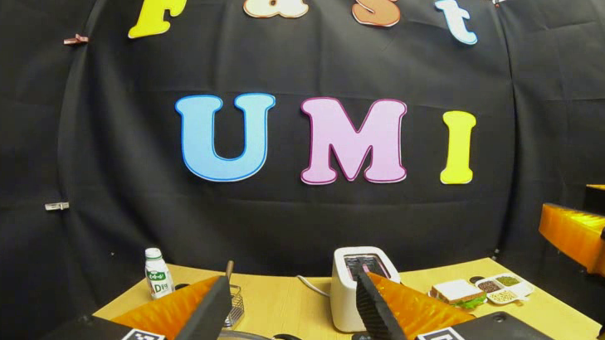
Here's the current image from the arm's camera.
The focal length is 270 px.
Please tell me the depth of the spot at (407, 221) as seen from the camera. Give it in centimeters. Leave out the unit.

87.3

Would you say the spot at (487, 274) is behind the spot at (146, 167), depth-wise, from the camera's view? True or false?

false

From the viewpoint of this shot, is the spot at (230, 99) under 50 cm away? True or false?

false

